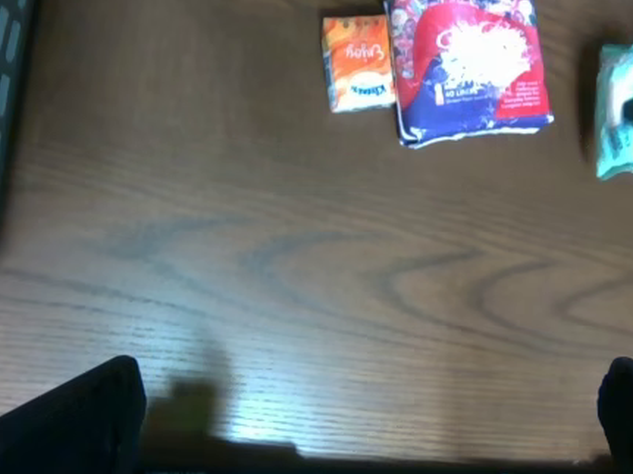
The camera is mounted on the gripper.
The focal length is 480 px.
- sideways move to the orange packet @ column 356, row 38 (inches; count left as positive): +0.4
- the orange packet @ column 356, row 38 axial distance ahead of gripper (inches): 13.5
